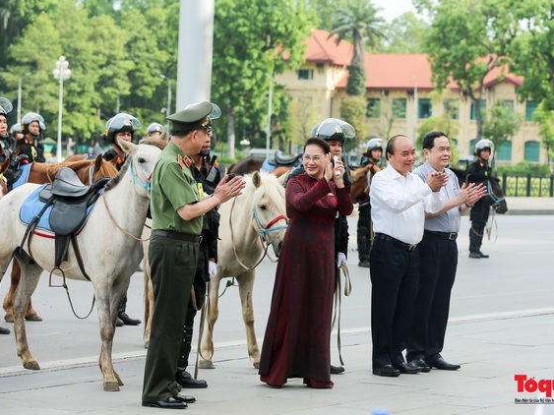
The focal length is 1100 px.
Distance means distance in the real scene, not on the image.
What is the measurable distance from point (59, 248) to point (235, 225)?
160 centimetres

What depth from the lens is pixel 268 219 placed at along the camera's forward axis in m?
9.13

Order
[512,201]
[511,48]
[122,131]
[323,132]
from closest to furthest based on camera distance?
1. [323,132]
2. [122,131]
3. [512,201]
4. [511,48]

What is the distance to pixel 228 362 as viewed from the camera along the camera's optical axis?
9.71m

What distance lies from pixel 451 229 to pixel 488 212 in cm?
1346

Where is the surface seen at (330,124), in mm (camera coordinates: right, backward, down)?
(434, -8943, -679)

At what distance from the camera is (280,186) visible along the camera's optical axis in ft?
30.8

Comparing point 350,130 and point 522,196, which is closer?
point 350,130

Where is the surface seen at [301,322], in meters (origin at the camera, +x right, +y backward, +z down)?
(0.19, -8.36, 0.88)

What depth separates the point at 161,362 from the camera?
7.52 metres

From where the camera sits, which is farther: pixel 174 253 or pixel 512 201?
pixel 512 201

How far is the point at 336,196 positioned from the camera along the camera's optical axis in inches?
330

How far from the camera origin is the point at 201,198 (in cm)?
779

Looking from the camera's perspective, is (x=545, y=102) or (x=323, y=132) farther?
(x=545, y=102)

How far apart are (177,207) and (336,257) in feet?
6.26

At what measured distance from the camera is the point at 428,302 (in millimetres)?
9279

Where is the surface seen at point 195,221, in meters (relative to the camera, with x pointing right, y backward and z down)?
(-0.56, -7.54, 0.10)

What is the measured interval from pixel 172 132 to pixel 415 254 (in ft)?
8.22

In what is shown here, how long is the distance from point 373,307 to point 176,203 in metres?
2.38

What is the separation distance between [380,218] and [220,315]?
14.7 feet

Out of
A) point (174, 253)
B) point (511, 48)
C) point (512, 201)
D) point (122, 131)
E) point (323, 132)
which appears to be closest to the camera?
point (174, 253)

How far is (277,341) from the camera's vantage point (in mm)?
8383

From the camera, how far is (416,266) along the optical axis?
356 inches
